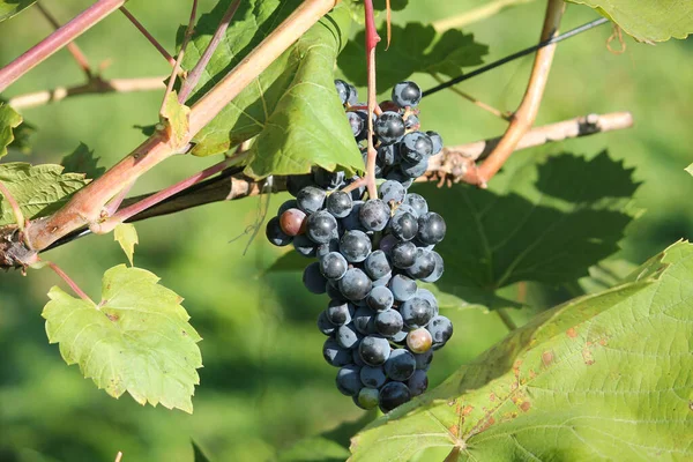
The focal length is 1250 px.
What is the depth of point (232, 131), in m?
0.588
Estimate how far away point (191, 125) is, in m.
0.569
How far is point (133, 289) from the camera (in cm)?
59.3
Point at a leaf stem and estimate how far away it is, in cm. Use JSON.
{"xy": [148, 36], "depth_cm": 61.6}
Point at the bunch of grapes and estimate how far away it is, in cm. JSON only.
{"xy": [373, 255], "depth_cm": 56.6}
